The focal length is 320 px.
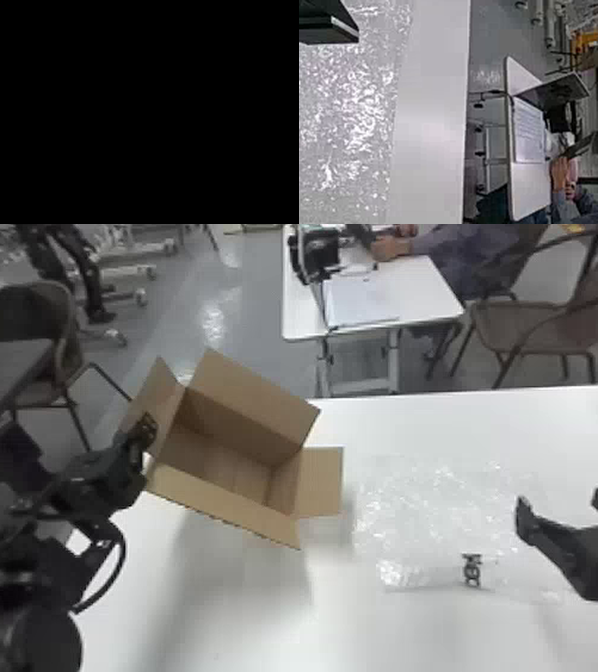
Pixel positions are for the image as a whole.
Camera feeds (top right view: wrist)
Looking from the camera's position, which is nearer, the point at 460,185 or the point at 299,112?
the point at 299,112

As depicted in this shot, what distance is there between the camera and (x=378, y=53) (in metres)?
0.389

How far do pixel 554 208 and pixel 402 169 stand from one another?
121.2cm

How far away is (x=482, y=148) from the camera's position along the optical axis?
7.654ft

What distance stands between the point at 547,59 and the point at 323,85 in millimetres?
4280

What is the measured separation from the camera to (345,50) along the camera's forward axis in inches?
13.91

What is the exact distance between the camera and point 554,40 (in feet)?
15.091

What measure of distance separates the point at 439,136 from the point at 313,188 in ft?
0.821

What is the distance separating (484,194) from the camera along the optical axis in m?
2.288

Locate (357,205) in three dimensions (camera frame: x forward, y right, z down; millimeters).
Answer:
(345, -94, 99)

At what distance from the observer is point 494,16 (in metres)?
2.864

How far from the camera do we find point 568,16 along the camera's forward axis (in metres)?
5.061

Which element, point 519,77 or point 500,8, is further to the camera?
point 500,8

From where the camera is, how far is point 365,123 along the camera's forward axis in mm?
364

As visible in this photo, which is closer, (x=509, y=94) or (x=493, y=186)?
(x=509, y=94)

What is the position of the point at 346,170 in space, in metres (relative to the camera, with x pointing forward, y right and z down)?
(0.339, -0.101, 0.060)

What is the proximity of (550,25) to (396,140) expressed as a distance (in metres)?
4.378
